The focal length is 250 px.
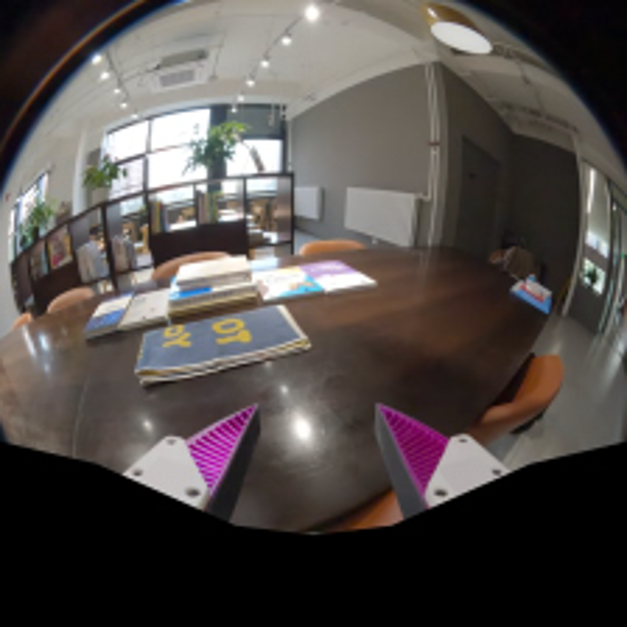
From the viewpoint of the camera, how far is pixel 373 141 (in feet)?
9.394

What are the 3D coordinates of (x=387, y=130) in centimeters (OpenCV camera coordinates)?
(101.3, -251.2, 254.7)

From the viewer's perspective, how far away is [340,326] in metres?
0.590

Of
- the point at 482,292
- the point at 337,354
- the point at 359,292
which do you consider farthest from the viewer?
the point at 482,292

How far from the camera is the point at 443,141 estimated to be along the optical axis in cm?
187.5

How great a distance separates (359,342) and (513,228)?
470.6 cm

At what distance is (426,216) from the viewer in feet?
8.156

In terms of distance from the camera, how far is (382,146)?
2.763 meters

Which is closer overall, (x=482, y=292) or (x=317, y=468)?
(x=317, y=468)

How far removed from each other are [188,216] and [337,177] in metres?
2.986

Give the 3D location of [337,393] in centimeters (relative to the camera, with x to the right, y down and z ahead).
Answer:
(4.0, 13.7, 40.0)

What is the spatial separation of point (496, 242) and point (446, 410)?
4.205 meters

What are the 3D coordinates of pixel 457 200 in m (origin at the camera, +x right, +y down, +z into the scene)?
(1.674, -1.312, 2.268)

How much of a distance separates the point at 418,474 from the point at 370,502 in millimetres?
241

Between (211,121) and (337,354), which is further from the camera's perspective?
(211,121)

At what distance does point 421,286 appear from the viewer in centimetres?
83.1

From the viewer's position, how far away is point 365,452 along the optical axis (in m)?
0.298

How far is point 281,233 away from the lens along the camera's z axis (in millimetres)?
2153

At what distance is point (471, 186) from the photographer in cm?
237.7

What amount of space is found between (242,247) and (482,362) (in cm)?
166.4

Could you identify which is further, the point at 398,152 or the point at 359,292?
the point at 398,152

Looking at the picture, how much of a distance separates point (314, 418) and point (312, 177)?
5316mm

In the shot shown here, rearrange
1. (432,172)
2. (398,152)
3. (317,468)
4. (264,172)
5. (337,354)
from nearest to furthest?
(317,468)
(337,354)
(264,172)
(432,172)
(398,152)
